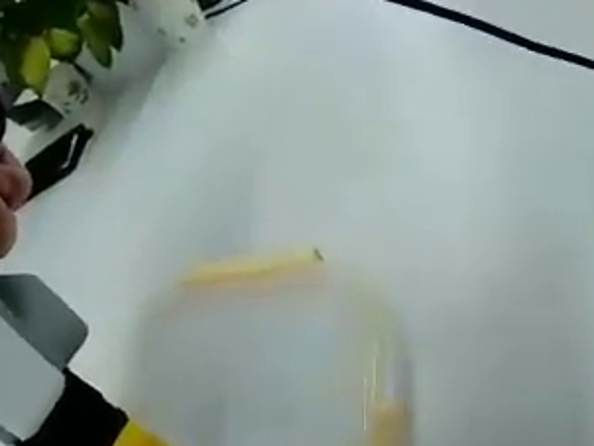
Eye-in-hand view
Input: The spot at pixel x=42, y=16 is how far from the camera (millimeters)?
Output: Looks like 359 mm.
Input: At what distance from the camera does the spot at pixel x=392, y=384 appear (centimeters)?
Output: About 18.5 cm from the camera.
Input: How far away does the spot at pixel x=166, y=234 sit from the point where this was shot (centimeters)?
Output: That's 31.1 cm.
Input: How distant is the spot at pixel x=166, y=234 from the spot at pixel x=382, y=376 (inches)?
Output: About 7.8 in.
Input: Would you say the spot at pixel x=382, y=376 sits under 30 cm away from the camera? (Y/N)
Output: Y.
